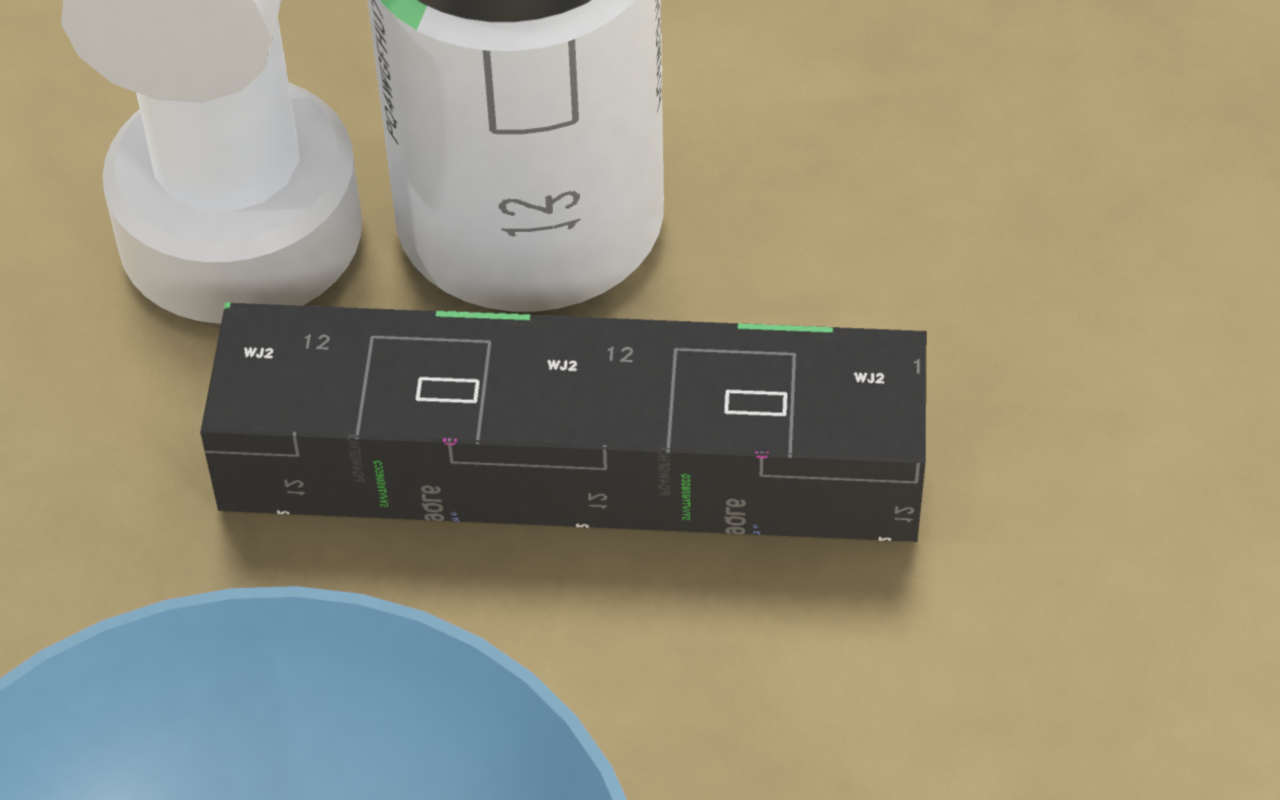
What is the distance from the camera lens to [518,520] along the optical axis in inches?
31.22

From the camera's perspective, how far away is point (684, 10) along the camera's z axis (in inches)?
35.86

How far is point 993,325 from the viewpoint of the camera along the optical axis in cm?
83.4

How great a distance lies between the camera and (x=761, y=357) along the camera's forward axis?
78.1 cm

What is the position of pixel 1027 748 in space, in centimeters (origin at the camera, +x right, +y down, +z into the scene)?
(9.8, 8.8, 75.1)

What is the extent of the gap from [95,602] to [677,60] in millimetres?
249

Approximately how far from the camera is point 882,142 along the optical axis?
34.51 inches

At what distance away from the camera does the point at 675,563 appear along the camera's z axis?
30.98 inches

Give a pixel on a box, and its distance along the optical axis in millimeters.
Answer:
(568, 421), 769 millimeters

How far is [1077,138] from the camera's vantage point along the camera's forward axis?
0.876 meters

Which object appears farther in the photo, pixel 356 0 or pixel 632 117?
pixel 356 0

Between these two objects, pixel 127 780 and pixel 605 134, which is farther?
pixel 605 134

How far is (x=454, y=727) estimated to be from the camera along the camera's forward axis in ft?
2.356

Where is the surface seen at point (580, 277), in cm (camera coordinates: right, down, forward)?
(-1.7, -3.4, 82.5)

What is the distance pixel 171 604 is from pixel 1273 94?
376 millimetres

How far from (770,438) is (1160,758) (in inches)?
5.04

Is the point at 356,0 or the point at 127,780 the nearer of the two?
the point at 127,780

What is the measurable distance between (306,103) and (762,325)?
0.153m
